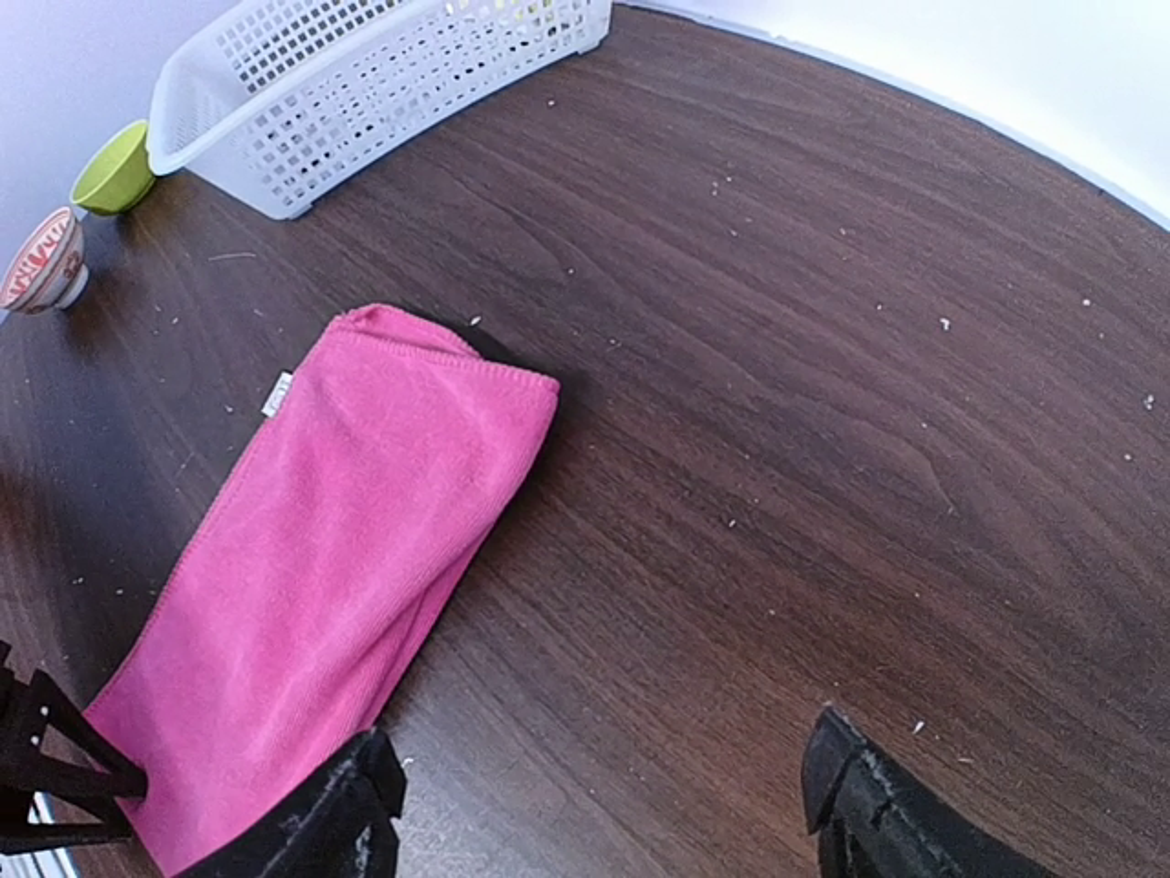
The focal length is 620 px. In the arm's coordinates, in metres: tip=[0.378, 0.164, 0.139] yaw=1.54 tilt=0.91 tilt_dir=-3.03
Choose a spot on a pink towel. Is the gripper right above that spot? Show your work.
Pink towel: pixel (335, 544)
Spot straight below the gripper: (669, 748)
Error right in the image ≈ -0.137 m
Error up in the image ≈ 0.082 m
Image right, in the arm's axes = (cos(yaw), sin(yaw)) = (cos(1.54), sin(1.54)) = (0.031, 1.000)
Image up, in the arm's axes = (-sin(yaw), cos(yaw)) = (-1.000, 0.031)
Move = error right × image right + error up × image up = -0.137 × (0.031, 1.000) + 0.082 × (-1.000, 0.031) = (-0.086, -0.134) m
New position = tip + move = (0.378, 0.164) + (-0.086, -0.134) = (0.292, 0.030) m
Distance to move = √((-0.086)² + (-0.134)²) = 0.159 m
Lined up (within 0.02 m)? 0.159 ≥ 0.02, so no
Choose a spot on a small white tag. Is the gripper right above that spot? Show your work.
Small white tag: pixel (278, 394)
Spot straight below the gripper: (669, 748)
Error right in the image ≈ -0.200 m
Error up in the image ≈ 0.172 m
Image right, in the arm's axes = (cos(yaw), sin(yaw)) = (cos(1.54), sin(1.54)) = (0.031, 1.000)
Image up, in the arm's axes = (-sin(yaw), cos(yaw)) = (-1.000, 0.031)
Move = error right × image right + error up × image up = -0.200 × (0.031, 1.000) + 0.172 × (-1.000, 0.031) = (-0.178, -0.195) m
New position = tip + move = (0.378, 0.164) + (-0.178, -0.195) = (0.200, -0.031) m
Distance to move = √((-0.178)² + (-0.195)²) = 0.264 m
Lined up (within 0.02 m)? 0.264 ≥ 0.02, so no
